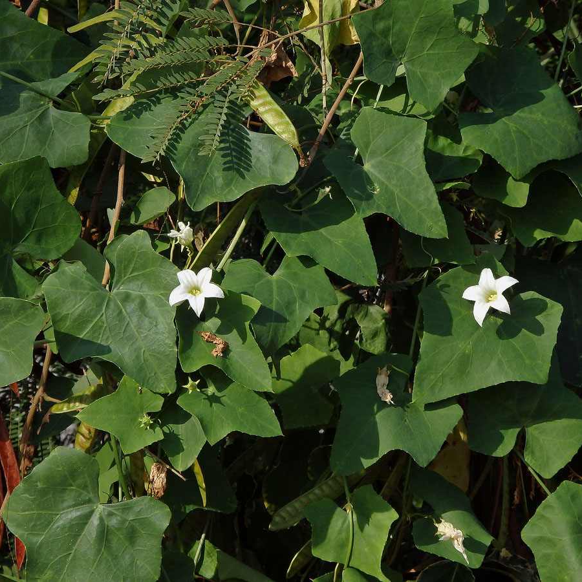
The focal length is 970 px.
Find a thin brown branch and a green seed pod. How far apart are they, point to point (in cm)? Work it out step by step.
Thin brown branch: pixel (116, 210), depth ≈ 60.6 cm
Green seed pod: pixel (273, 115), depth ≈ 56.9 cm
Gap across the image ≈ 10.9 cm
Depth gap = 60.6 − 56.9 = 3.7 cm
Straight-line distance = √(gap across the image² + depth gap²) = √(10.9² + 3.7²) = 11.5 cm
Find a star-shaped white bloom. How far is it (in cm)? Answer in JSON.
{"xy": [489, 294], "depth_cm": 57.7}
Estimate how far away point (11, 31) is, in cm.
64.5
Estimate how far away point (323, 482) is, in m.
0.630
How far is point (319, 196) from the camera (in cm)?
58.6
